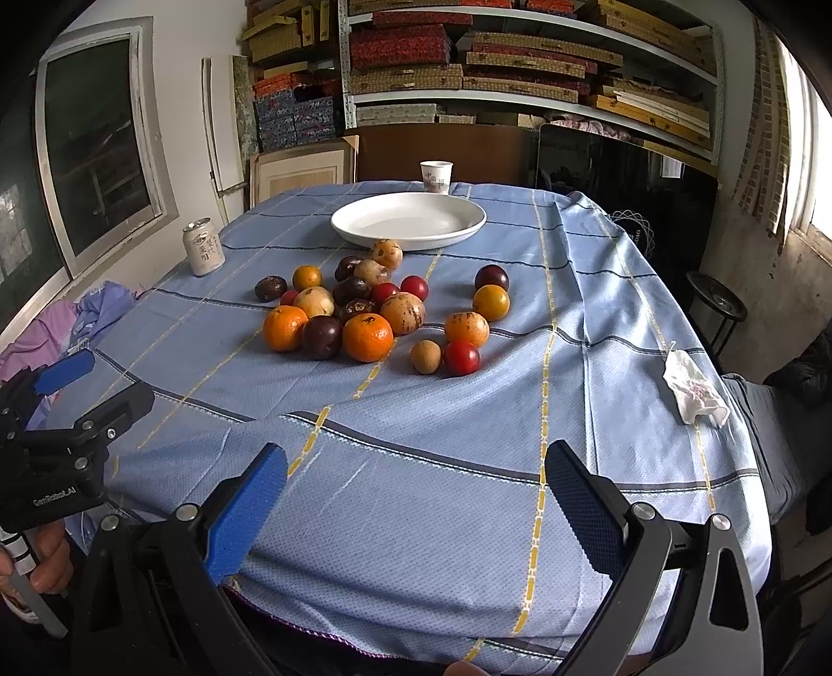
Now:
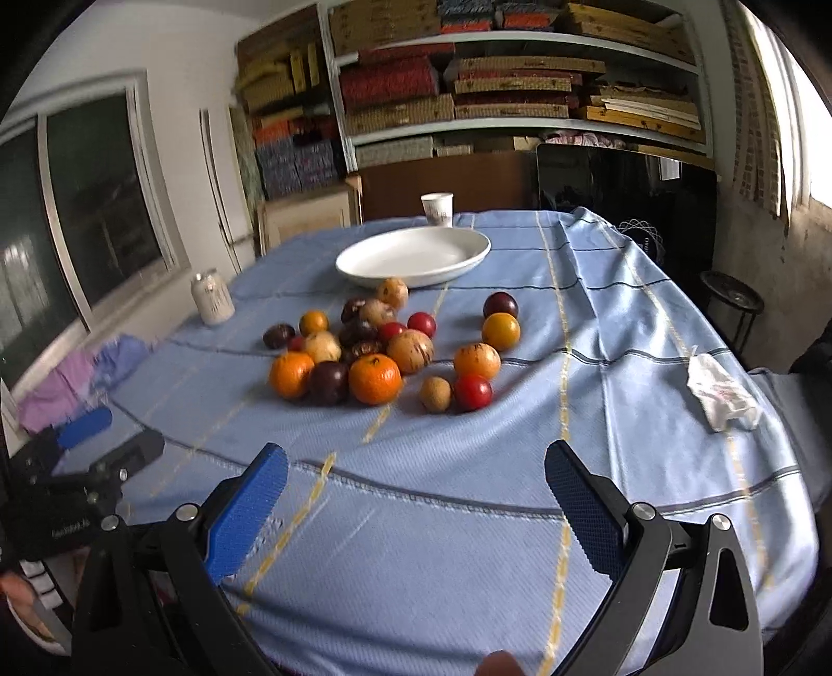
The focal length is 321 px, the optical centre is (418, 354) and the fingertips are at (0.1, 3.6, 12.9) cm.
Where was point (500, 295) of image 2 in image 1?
[493, 267]
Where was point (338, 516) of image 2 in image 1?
[331, 468]
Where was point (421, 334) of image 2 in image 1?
[414, 297]
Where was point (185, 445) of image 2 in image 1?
[174, 396]
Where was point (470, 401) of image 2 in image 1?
[459, 366]
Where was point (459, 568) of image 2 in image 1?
[444, 524]
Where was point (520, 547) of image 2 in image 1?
[499, 507]
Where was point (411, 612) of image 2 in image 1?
[399, 563]
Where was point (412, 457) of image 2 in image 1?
[402, 415]
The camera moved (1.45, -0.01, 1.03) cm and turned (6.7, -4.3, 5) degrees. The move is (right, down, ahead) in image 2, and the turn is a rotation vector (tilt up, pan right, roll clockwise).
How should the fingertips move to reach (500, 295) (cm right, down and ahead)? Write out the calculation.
Match in image 1: (493, 267)
Lens distortion: too large to triangulate
Estimated depth ≈ 34.1 cm
Right of the camera ≈ 9.0 cm
Down from the camera ≈ -6.6 cm
From the fingertips = (right, down, depth) - fingertips = (9.0, -6.6, 34.1) - (0.1, 3.6, 12.9) = (8.9, -10.2, 21.2) cm
If I closed now, would that point be between the fingertips? no
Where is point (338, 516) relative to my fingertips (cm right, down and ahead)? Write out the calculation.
Match in image 1: (331, 468)
Lens distortion: too large to triangulate
Estimated depth ≈ 17.4 cm
Right of the camera ≈ -4.9 cm
Down from the camera ≈ 9.9 cm
From the fingertips = (right, down, depth) - fingertips = (-4.9, 9.9, 17.4) - (0.1, 3.6, 12.9) = (-5.0, 6.3, 4.5) cm
If I closed now, would that point be between the fingertips? no
